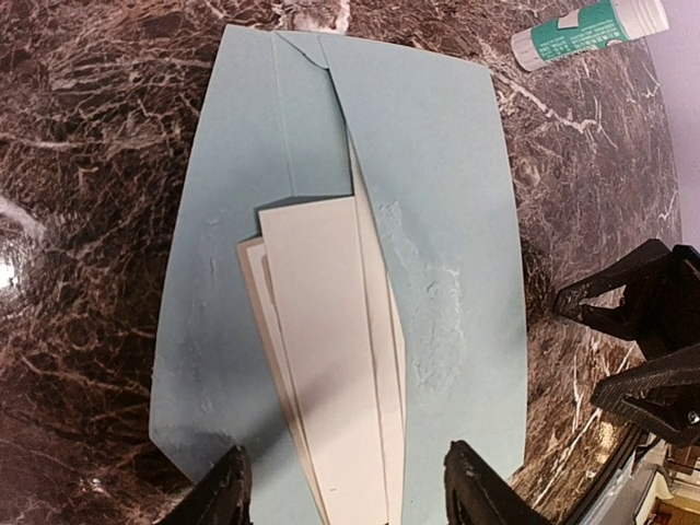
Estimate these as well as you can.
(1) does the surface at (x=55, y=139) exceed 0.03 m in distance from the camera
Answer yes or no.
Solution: yes
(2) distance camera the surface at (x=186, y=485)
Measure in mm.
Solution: 96
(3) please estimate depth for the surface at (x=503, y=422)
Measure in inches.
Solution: 6.7
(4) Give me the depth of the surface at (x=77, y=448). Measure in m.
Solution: 0.080
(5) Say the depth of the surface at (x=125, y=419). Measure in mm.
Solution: 88
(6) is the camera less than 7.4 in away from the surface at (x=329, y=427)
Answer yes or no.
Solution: yes
